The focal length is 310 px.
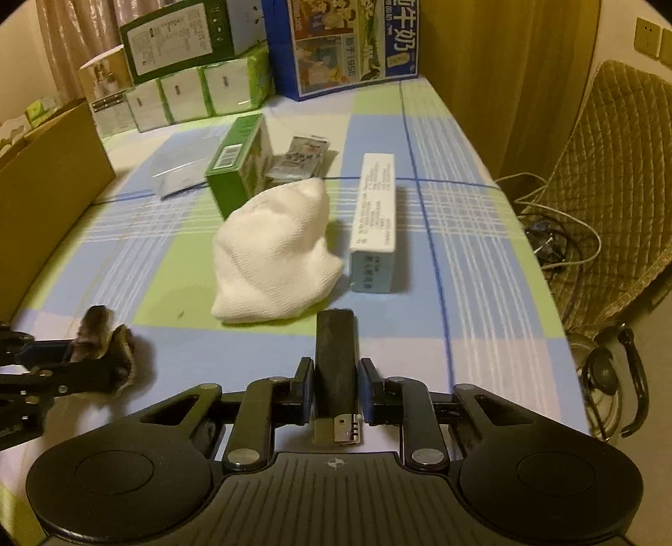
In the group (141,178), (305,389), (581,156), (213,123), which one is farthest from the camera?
(581,156)

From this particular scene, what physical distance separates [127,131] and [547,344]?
74.4 cm

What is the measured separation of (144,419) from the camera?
0.066 meters

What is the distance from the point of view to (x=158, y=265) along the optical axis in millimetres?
242

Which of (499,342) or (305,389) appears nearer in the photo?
(305,389)

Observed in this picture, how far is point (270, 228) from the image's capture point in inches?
7.64

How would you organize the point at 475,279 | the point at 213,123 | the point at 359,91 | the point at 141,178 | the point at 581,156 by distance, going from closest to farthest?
the point at 475,279
the point at 141,178
the point at 213,123
the point at 359,91
the point at 581,156

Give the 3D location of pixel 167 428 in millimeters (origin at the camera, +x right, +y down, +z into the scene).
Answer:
(-39, 32, 61)

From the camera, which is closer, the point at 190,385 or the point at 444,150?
the point at 190,385

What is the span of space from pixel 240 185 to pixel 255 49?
1.251 feet

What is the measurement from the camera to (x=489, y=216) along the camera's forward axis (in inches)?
10.19

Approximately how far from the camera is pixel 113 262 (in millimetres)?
250

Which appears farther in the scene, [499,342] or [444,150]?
[444,150]

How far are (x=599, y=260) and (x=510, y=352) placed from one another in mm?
564

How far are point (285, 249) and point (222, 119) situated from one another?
38.4cm

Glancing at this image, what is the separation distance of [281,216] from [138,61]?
1.569ft

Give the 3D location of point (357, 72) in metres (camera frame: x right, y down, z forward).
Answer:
(0.040, -0.387, 0.462)

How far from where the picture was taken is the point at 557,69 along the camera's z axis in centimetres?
48.1

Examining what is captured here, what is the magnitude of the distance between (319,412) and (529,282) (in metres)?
0.184

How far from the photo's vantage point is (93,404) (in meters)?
0.162

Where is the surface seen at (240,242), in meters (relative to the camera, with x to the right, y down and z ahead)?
(-0.060, -0.031, 0.194)

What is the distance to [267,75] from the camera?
440 mm

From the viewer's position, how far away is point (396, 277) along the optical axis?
21.9cm
